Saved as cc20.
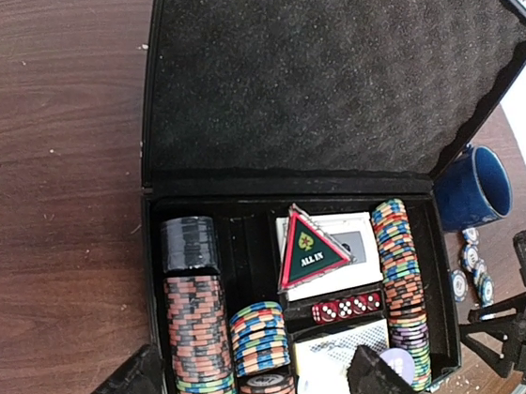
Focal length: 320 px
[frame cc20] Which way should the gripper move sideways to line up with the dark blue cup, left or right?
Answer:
right
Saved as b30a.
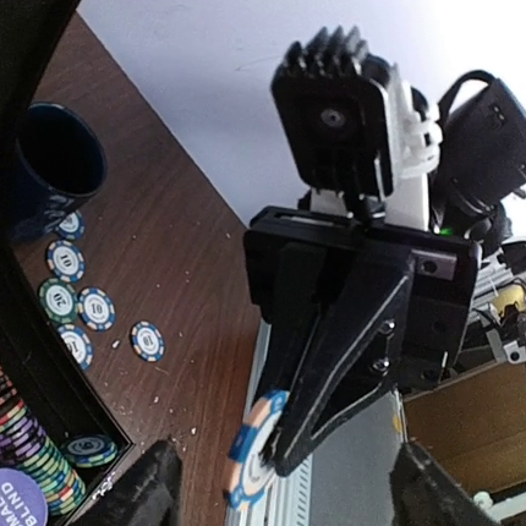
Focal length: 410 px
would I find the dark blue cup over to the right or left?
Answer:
left
